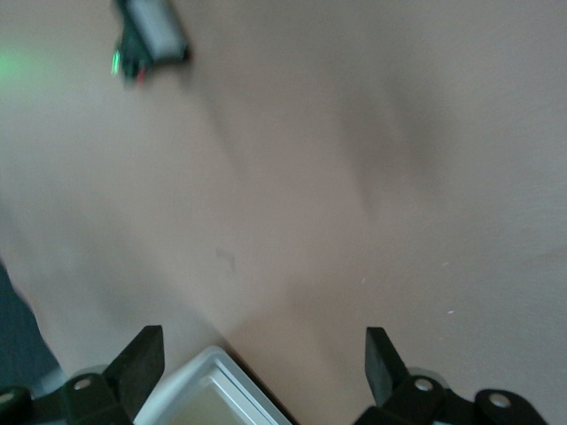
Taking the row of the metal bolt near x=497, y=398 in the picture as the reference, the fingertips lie above it.
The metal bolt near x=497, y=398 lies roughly 98mm from the fingertips.
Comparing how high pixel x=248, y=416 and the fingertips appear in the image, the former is lower.
